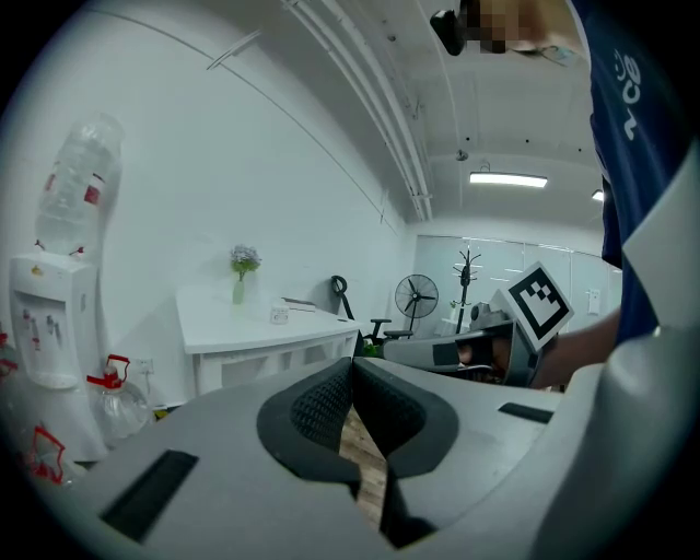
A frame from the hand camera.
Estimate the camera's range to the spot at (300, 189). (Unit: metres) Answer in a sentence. Measured from the camera, the spot at (300, 189) is 1.23 m away.
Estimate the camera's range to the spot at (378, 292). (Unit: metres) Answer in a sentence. Measured from the camera, the spot at (378, 292) is 2.83 m away.
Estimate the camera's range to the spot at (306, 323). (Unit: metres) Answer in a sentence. Measured from the camera, the spot at (306, 323) is 0.81 m away.
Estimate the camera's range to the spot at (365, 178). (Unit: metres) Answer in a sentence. Measured from the camera, the spot at (365, 178) is 2.08 m away.
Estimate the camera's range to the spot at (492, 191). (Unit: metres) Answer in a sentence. Measured from the camera, the spot at (492, 191) is 2.87 m away.
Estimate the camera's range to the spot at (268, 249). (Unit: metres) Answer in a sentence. Measured from the camera, the spot at (268, 249) is 1.08 m away.
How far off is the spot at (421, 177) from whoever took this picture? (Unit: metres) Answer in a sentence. The picture puts the spot at (421, 177) at a depth of 2.29 m.
